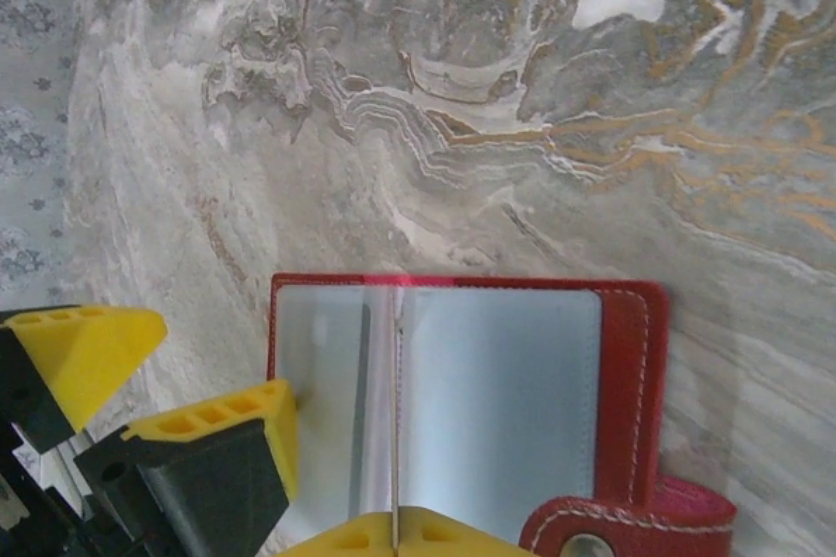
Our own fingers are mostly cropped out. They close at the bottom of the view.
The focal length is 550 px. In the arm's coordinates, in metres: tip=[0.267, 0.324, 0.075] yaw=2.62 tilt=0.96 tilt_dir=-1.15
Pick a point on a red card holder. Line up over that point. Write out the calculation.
Red card holder: pixel (662, 526)
Spot straight below the gripper: (552, 490)
Offset right in the image ≈ 0.027 m
Offset up in the image ≈ -0.002 m
Image right, in the arm's axes = (cos(yaw), sin(yaw)) = (cos(2.62), sin(2.62)) = (-0.867, 0.498)
Image up, in the arm's axes = (-sin(yaw), cos(yaw)) = (-0.498, -0.867)
Move = offset right * image right + offset up * image up = 0.027 * (-0.867, 0.498) + (-0.002) * (-0.498, -0.867) = (-0.022, 0.015) m
Goal = tip + move = (0.267, 0.324) + (-0.022, 0.015) = (0.245, 0.339) m
Distance to move = sqrt((-0.022)^2 + 0.015^2) = 0.027 m
Already lined up (within 0.02 m)? 0.027 >= 0.02, so no
